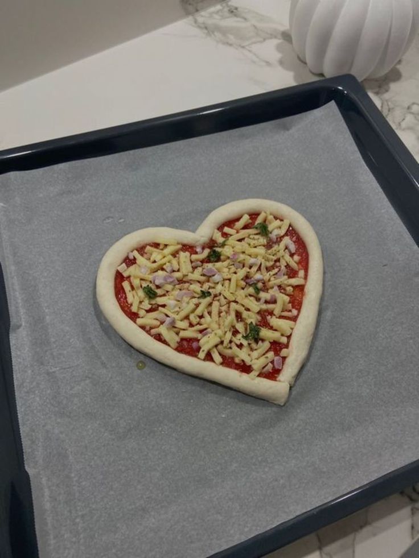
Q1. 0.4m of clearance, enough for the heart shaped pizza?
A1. Yes.

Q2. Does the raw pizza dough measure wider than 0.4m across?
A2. No.

